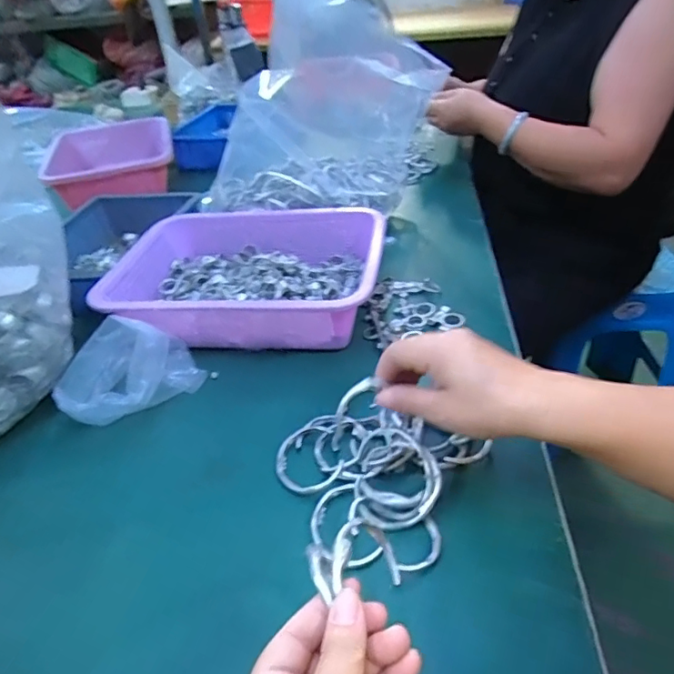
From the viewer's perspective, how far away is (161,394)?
20.72 inches

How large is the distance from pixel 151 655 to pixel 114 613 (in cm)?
4.4

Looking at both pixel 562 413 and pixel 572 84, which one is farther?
pixel 572 84

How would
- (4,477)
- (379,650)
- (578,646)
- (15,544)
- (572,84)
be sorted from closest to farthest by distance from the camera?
(379,650), (578,646), (15,544), (4,477), (572,84)

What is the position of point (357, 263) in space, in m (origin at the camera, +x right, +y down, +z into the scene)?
(0.025, -0.093, 0.665)

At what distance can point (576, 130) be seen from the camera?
0.725 m

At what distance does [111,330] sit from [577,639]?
0.459 m

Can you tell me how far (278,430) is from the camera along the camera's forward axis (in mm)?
487

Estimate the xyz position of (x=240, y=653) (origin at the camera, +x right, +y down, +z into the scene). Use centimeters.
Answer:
(-6.0, 19.8, 32.8)

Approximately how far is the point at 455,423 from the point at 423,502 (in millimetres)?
77

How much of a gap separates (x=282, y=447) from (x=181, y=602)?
14.2 cm

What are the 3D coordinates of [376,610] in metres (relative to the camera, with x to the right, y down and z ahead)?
(0.020, 0.136, 0.261)

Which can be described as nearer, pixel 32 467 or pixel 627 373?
pixel 32 467

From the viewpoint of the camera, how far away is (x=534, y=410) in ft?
1.063

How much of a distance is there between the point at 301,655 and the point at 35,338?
371mm

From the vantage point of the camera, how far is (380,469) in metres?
0.423

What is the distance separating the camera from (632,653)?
0.941 meters

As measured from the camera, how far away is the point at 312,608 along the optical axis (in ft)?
0.858

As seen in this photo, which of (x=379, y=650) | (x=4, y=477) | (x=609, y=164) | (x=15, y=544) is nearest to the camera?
(x=379, y=650)

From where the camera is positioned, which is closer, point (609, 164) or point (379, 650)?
point (379, 650)

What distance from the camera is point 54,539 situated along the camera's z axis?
409 millimetres

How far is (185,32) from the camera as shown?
2.330 meters

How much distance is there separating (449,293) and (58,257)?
41.6 cm
